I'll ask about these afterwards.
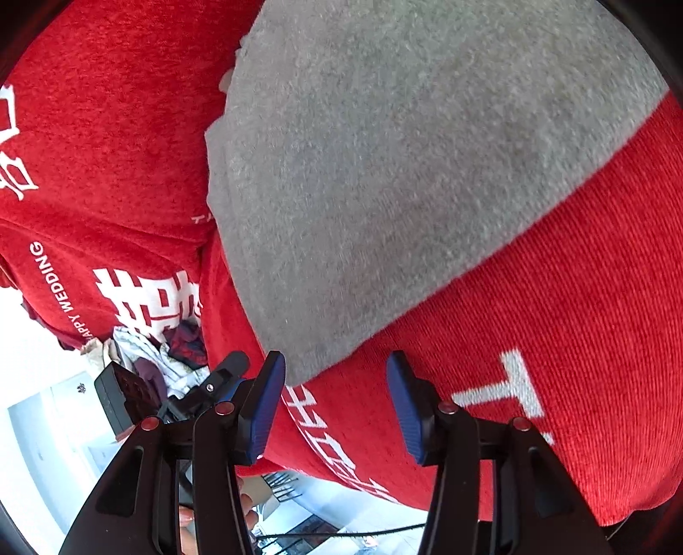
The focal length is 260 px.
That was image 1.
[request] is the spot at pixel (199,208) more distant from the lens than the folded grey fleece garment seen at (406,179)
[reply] yep
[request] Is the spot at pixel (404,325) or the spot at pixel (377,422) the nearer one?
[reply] I'd say the spot at pixel (404,325).
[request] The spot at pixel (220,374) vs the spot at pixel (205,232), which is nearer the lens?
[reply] That's the spot at pixel (220,374).
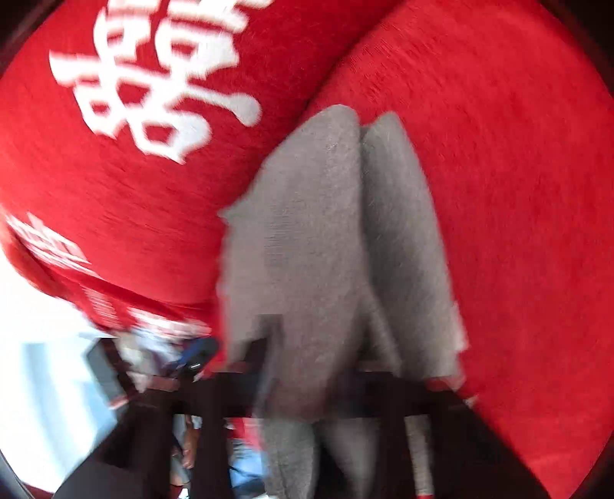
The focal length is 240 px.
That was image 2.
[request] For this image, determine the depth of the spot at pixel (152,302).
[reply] Looks like 56.3 centimeters.
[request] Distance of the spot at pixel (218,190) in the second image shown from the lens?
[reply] 22.9 centimeters, roughly.
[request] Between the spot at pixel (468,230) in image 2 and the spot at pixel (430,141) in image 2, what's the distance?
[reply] It comes to 5.1 centimeters.
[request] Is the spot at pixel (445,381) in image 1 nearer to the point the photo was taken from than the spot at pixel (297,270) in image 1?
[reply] yep
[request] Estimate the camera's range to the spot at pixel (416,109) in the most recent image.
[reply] I'd estimate 10.3 centimeters.
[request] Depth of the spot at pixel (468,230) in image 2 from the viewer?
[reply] Around 8.7 centimeters.
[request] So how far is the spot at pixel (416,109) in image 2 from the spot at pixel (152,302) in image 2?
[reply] About 69.8 centimeters.
